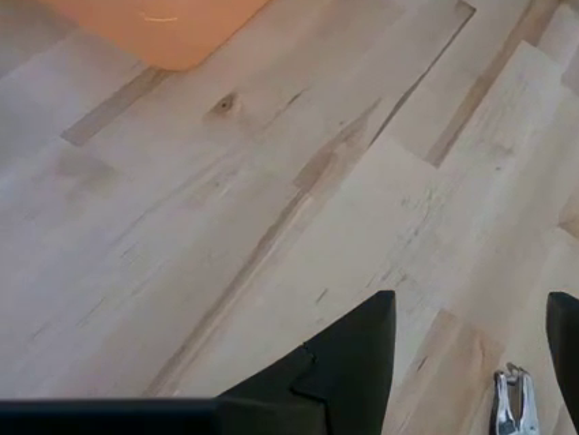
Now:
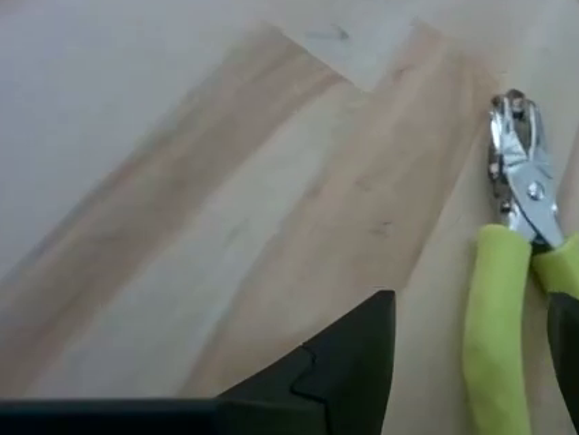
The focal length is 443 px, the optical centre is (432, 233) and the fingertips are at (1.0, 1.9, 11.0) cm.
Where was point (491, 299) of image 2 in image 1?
out of view
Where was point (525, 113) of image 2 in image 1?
[518, 383]
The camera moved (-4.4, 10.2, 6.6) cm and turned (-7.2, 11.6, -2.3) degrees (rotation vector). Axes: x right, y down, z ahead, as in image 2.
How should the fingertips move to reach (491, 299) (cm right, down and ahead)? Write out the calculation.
In image 1: out of view, so can't triangulate
Depth by eye ~ 14.9 cm
Right of the camera = (x - centre x) * depth / focal length = (491 - 432) * 14.9 / 443 = 2.0 cm
Down from the camera = (y - centre y) * depth / focal length = (299 - 233) * 14.9 / 443 = 2.2 cm
Offset = (right, down, depth) - fingertips = (2.0, 2.2, 14.9) - (1.0, 1.9, 11.0) = (1.0, 0.3, 3.9) cm
Between the fingers? no
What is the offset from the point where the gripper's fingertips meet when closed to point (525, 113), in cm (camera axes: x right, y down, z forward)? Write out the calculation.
In image 1: (518, 383)
Lens distortion: small
Without the rotation = (518, 383) rotated by (7.2, -11.6, 2.3) degrees = (421, 322)
Parallax in y = 322 - 113 = 209 px
Pixels from centre = 322 - 233 = 89 px
Depth = (focal length * move down - pixels from centre * move ahead) / parallax = (443 * 10.2 - 89 * 6.6) / 209 = (4518.6 - 587.4) / 209 = 3931.2 / 209 = 18.8 cm
Right of the camera = (x - centre x) * depth / focal length = (525 - 432) * 18.8 / 443 = 3.9 cm
Down from the camera = (y - centre y) * depth / focal length = (113 - 233) * 18.8 / 443 = -5.1 cm
Offset = (right, down, depth) - fingertips = (3.9, -5.1, 18.8) - (1.0, 1.9, 11.0) = (2.9, -7.0, 7.8) cm
Between the fingers? no
